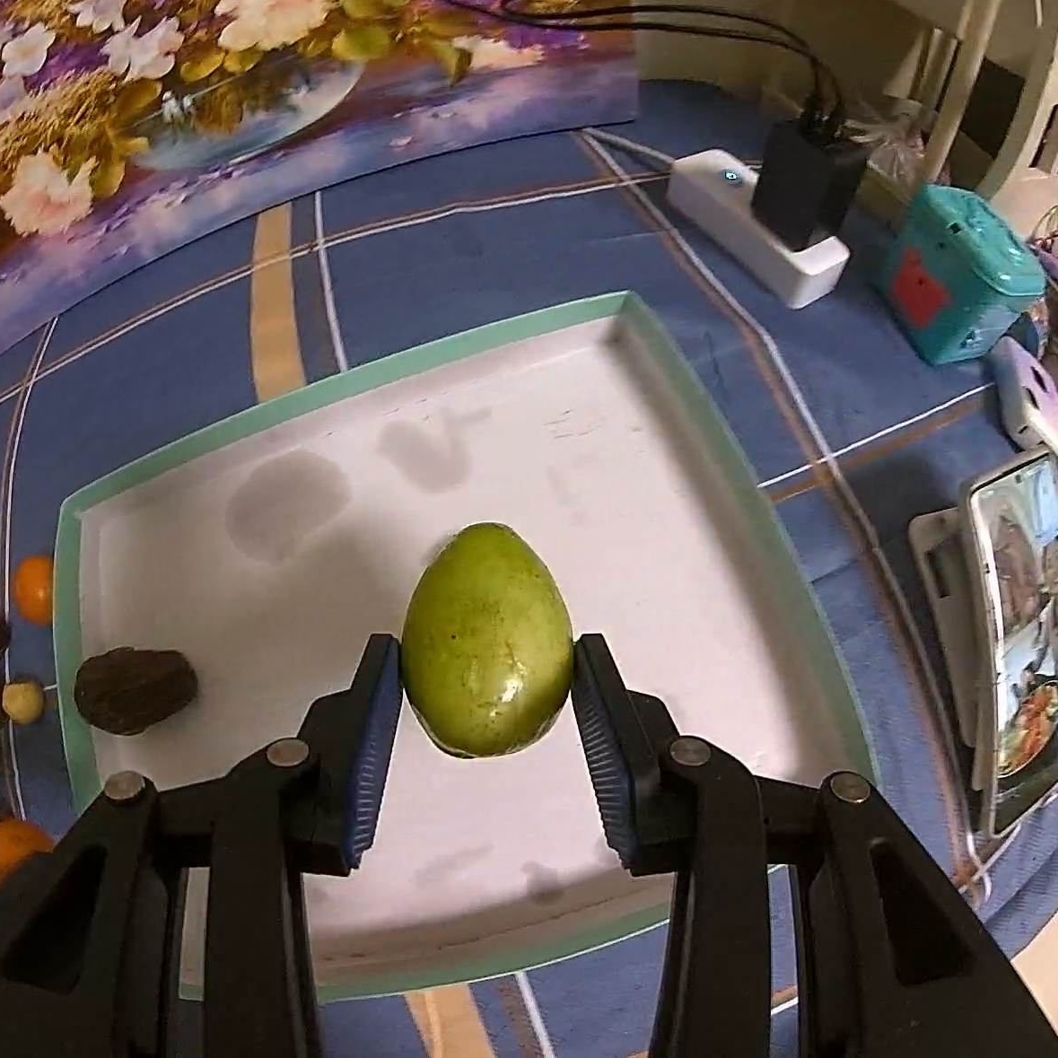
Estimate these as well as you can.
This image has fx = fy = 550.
**Which way does the power strip slide in the picture if it's pulled toward the green fruit at (485, 651), left or right?**
Left

**Of the power strip and the green fruit at (485, 651), how many sit further left in the photo than the green fruit at (485, 651): one or none?**
None

**With view-space z negative in front of the camera, would the green fruit at (485, 651) or the power strip have a z of smaller magnitude? Answer the green fruit at (485, 651) or the power strip.**
The green fruit

**Is the sign of range_to(the green fruit at (485, 651)) minus range_to(the power strip) negative or positive?**
Negative

